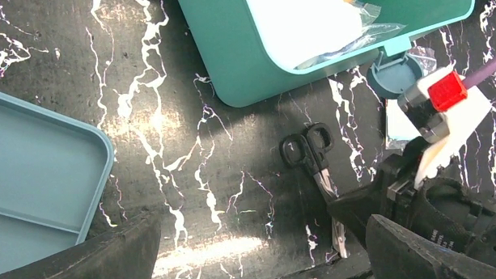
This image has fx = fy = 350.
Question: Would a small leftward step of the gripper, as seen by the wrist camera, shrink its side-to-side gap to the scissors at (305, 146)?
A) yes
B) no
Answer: B)

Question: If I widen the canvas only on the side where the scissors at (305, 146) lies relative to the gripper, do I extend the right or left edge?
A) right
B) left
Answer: A)

